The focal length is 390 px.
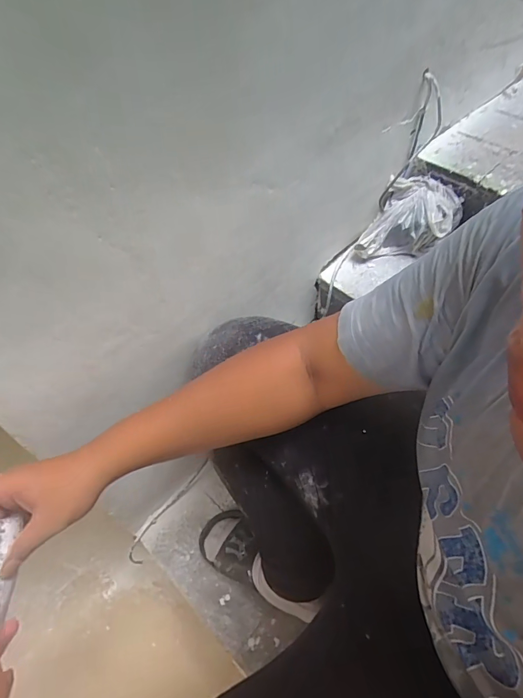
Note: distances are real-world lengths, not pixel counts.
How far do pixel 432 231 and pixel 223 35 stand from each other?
1.984 feet

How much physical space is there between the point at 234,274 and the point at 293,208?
0.139 m

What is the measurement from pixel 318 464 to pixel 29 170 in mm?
417

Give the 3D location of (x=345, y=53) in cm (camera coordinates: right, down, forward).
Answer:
(10.5, -36.7, 48.4)

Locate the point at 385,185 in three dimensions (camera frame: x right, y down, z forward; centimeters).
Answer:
(24.4, -32.1, 76.8)

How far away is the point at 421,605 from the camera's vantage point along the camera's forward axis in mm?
357

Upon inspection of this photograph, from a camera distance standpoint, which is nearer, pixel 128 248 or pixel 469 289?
pixel 469 289

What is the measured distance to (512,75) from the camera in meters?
0.972

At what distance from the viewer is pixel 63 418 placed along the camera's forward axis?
0.465m

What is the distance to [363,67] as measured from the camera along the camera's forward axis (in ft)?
1.756

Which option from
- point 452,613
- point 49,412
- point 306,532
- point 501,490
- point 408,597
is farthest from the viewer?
point 306,532

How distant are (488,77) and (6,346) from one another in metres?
1.055

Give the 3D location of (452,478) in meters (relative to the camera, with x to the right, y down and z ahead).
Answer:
(0.152, 0.103, 0.312)

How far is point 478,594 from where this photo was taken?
10.63 inches

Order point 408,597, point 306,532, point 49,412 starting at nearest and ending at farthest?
point 408,597
point 49,412
point 306,532

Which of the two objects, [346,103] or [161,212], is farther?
[346,103]

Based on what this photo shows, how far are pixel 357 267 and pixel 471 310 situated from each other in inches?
21.22

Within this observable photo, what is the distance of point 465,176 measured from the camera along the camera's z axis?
77.5 cm

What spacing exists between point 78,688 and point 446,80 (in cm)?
136.3

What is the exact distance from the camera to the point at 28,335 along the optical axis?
1.230 ft

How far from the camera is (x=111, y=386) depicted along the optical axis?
49.6 centimetres

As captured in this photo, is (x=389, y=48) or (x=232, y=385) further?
(x=389, y=48)

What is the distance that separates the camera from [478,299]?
269 mm
